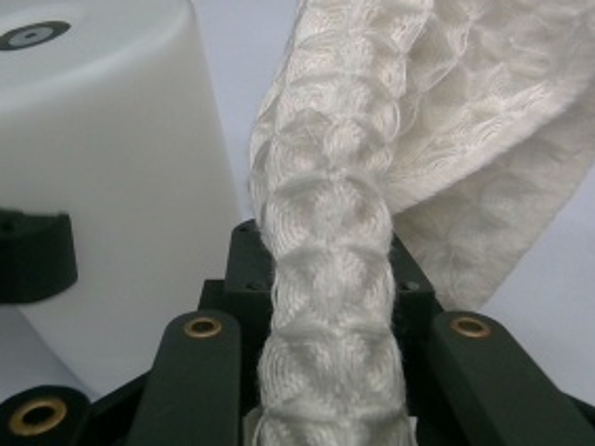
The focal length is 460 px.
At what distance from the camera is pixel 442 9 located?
3.94 inches

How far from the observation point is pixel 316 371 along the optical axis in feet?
0.220

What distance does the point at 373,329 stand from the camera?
0.070 m

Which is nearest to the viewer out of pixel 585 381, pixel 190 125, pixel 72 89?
pixel 72 89

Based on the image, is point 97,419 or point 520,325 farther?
point 520,325

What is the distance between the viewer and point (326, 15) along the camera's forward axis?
0.303ft

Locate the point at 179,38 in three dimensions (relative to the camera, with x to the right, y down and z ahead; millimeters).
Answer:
(-30, -47, 116)

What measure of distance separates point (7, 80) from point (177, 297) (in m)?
0.080

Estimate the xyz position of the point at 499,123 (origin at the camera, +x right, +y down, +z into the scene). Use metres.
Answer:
(0.047, -0.023, 0.110)

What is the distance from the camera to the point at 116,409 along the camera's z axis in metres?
0.064

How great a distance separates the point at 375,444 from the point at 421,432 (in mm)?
17

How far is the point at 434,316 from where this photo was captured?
84 millimetres

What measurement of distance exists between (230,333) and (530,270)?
166mm

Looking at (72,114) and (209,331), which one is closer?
(209,331)

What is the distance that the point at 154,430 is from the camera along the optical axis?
5.2 centimetres

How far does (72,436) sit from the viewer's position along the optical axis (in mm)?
52

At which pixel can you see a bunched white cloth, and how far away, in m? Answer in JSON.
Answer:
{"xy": [333, 295], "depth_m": 0.071}
